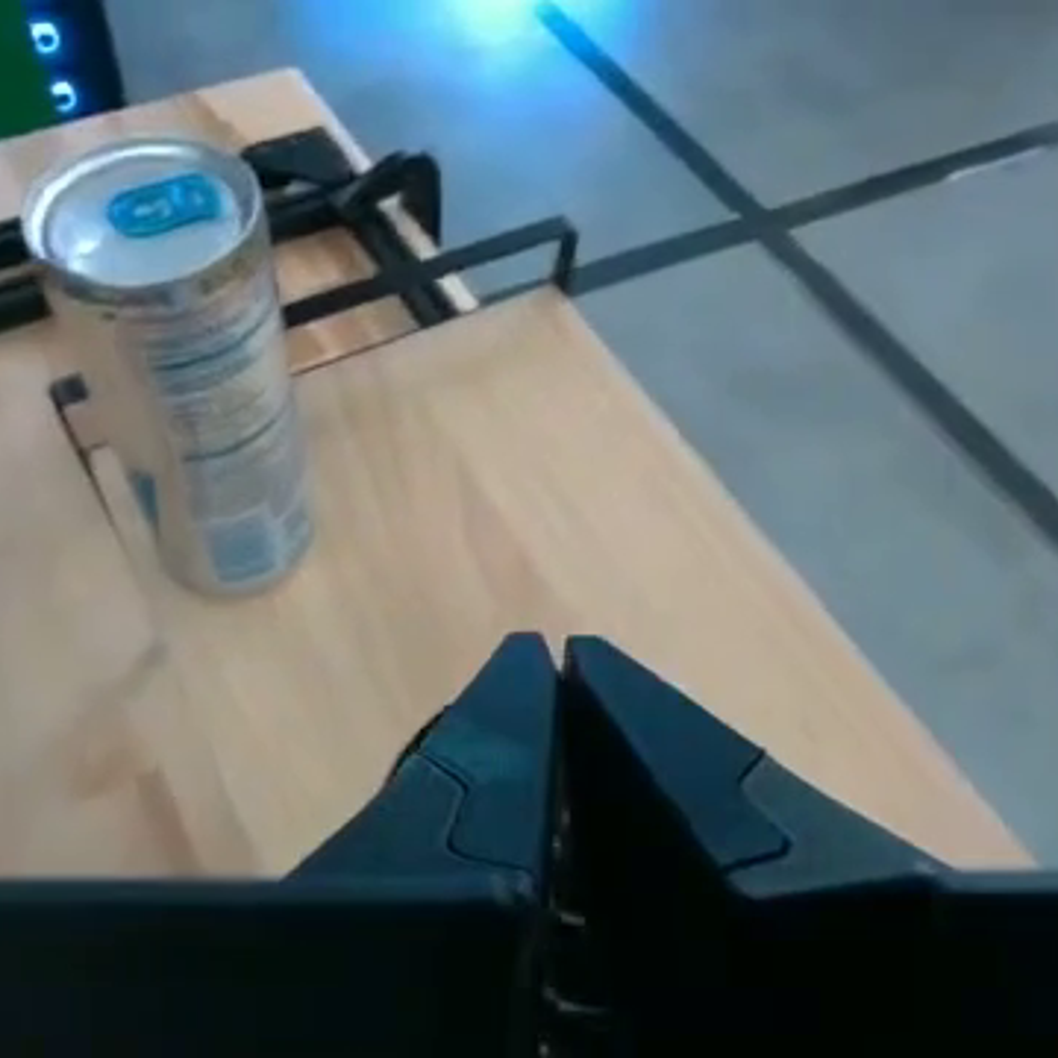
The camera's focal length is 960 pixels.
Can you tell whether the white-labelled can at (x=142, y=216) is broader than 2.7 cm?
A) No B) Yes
B
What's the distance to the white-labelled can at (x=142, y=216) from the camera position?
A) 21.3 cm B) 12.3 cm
A
